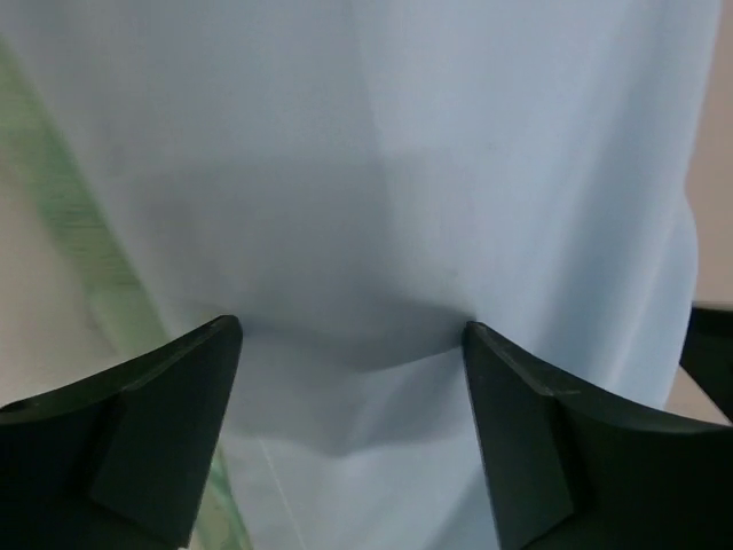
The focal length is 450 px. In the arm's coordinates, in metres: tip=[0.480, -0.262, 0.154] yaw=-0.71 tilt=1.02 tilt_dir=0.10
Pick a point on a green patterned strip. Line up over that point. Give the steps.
Green patterned strip: at (75, 229)
Spot straight below the gripper: (348, 329)
Offset right in the picture ≈ -0.065 m
Offset up in the picture ≈ 0.035 m
Picture right, in the arm's axes = (cos(yaw), sin(yaw)) = (cos(-0.71), sin(-0.71)) = (0.758, -0.652)
Picture up, in the arm's axes = (-sin(yaw), cos(yaw)) = (0.652, 0.758)
Move = offset right × picture right + offset up × picture up = -0.065 × (0.758, -0.652) + 0.035 × (0.652, 0.758) = (-0.026, 0.069) m
Goal = tip + move = (0.480, -0.262) + (-0.026, 0.069) = (0.454, -0.193) m
Distance to move = √((-0.026)² + 0.069²) = 0.074 m
Lined up already (within 0.02 m)? 0.074 ≥ 0.02, so no
